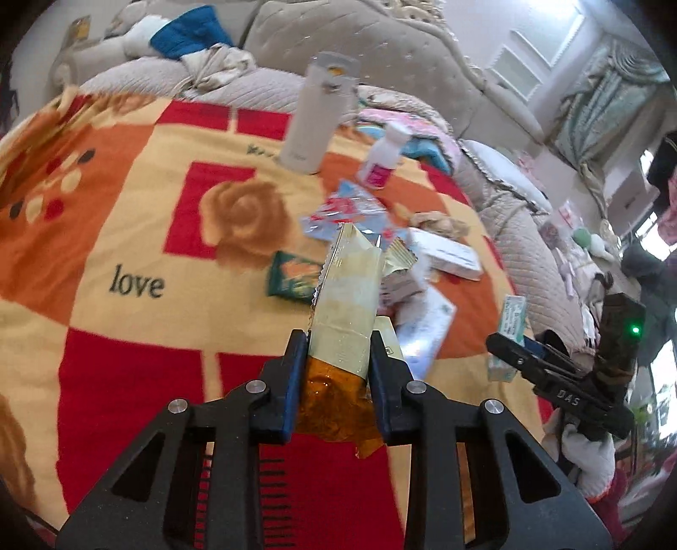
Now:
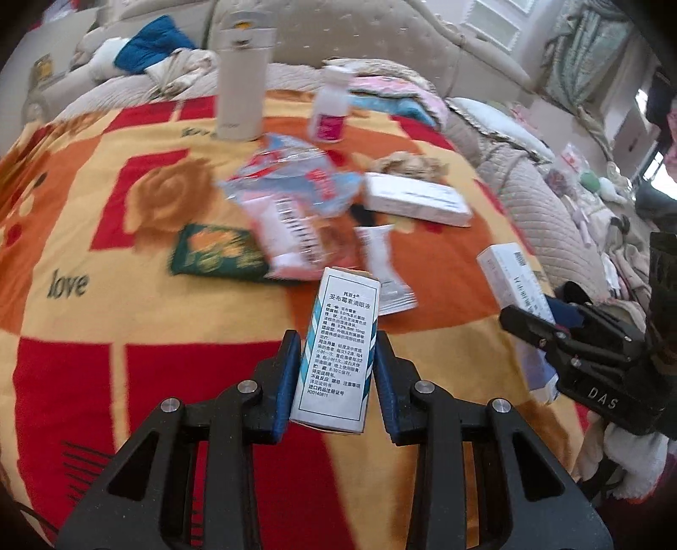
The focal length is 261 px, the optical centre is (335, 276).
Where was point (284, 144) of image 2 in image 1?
[354, 193]
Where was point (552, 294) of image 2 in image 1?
[532, 338]
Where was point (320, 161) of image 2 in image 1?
[384, 217]
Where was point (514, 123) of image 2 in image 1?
[520, 173]
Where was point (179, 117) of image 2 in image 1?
[236, 129]
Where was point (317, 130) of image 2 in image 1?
[368, 175]
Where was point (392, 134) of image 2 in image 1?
[422, 186]
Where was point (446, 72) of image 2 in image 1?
[464, 115]
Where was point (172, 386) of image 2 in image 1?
hidden
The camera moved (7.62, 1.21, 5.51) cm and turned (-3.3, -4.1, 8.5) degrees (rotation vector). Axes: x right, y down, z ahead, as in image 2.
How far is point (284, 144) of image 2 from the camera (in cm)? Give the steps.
Match in image 1: (354, 193)
Lens distortion: too large to triangulate
Estimated depth ~ 22.9 cm
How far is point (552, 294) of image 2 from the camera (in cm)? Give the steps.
Match in image 1: (532, 338)
Lens distortion: too large to triangulate
Estimated depth ~ 27.2 cm
